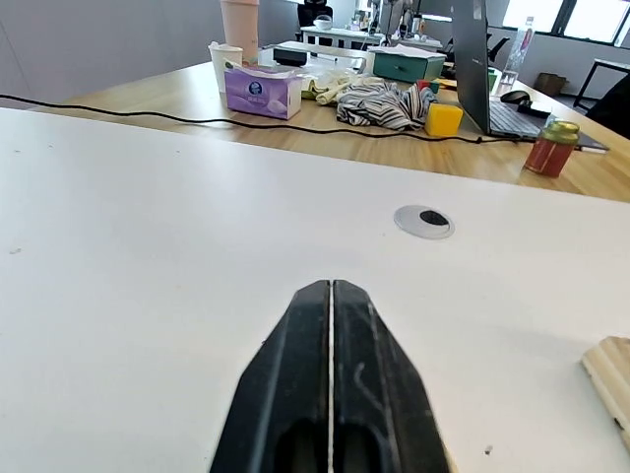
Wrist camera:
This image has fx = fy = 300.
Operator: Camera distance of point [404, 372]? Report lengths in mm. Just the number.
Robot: 62
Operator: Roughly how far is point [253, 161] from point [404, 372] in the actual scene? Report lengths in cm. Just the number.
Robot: 36.9
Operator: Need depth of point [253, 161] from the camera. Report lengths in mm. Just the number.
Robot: 381
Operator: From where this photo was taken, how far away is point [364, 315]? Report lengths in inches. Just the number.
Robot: 2.9
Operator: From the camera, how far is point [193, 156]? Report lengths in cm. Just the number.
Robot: 37.5
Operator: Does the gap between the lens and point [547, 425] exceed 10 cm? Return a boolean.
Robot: True
